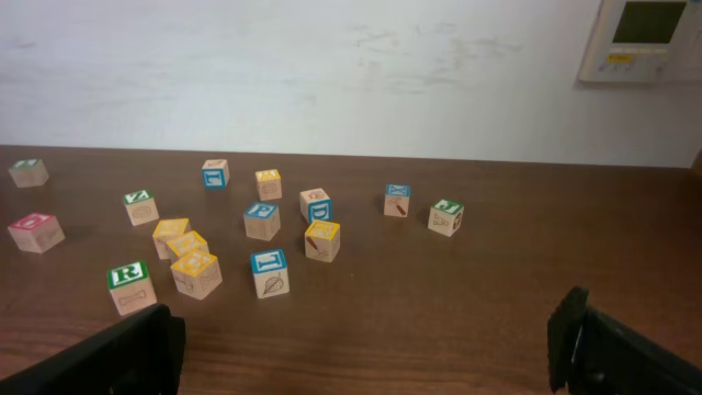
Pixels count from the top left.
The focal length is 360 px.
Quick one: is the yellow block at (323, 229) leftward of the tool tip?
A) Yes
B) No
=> A) Yes
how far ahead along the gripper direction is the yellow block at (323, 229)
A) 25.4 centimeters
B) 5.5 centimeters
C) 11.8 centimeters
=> A) 25.4 centimeters
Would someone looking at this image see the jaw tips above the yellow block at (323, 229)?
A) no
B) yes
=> A) no
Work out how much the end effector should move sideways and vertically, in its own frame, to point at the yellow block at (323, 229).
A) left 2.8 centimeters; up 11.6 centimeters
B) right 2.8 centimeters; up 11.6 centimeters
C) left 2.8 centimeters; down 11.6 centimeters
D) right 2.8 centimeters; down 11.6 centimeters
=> C) left 2.8 centimeters; down 11.6 centimeters
